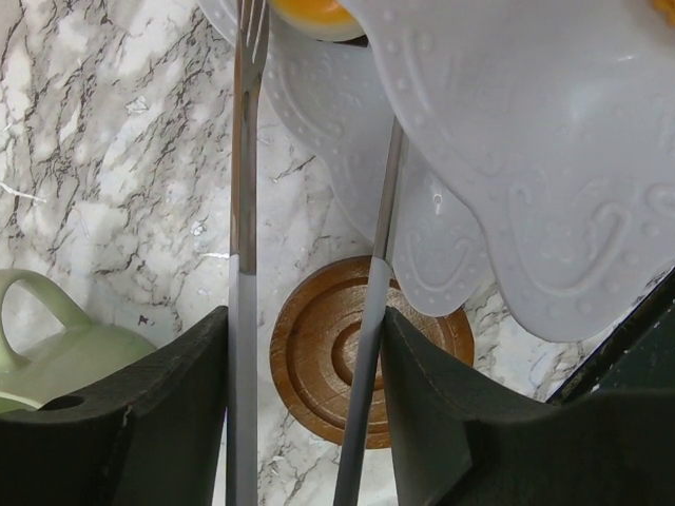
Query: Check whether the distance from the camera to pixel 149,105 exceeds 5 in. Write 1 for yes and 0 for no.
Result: 1
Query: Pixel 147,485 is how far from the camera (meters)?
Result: approx. 0.074 m
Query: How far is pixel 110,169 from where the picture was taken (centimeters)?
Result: approx. 23.7 cm
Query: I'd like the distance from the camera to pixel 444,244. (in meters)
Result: approx. 0.231 m
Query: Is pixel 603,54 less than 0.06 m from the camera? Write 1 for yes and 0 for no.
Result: 0
